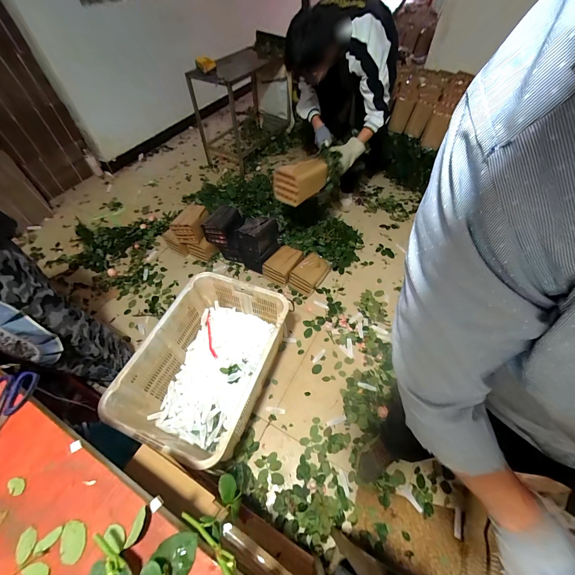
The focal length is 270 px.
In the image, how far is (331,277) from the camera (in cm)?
169.1

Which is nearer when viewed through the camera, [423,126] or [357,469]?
[357,469]

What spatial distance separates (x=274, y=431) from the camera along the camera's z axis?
46.53 inches

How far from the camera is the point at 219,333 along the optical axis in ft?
4.32

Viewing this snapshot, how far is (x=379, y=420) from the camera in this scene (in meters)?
1.17

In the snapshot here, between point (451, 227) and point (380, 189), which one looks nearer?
point (451, 227)

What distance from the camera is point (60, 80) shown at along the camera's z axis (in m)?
1.98

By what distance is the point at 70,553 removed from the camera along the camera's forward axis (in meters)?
0.38

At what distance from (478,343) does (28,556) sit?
636 millimetres

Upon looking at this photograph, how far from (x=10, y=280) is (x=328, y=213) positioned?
1.80 m

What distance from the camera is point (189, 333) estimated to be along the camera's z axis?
1.32 metres

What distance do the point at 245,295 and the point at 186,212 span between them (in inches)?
31.90

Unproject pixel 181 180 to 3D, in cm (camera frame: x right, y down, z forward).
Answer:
(-94.5, -94.8, 240.5)

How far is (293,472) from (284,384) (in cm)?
35.5

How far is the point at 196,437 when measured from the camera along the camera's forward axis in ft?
3.73

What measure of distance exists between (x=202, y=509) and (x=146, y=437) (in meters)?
0.41

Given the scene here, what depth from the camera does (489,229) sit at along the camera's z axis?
0.15m

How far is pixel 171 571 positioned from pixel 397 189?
2595mm

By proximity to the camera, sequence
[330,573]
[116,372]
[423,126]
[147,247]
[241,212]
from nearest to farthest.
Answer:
[330,573], [116,372], [241,212], [147,247], [423,126]

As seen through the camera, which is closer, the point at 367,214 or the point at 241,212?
the point at 241,212

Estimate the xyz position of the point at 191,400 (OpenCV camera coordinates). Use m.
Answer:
(-0.432, 0.506, 1.213)

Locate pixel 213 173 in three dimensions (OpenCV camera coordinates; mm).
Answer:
(-682, -1049, 2490)

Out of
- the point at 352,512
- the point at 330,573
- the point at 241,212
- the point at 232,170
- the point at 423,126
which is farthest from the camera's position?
the point at 232,170
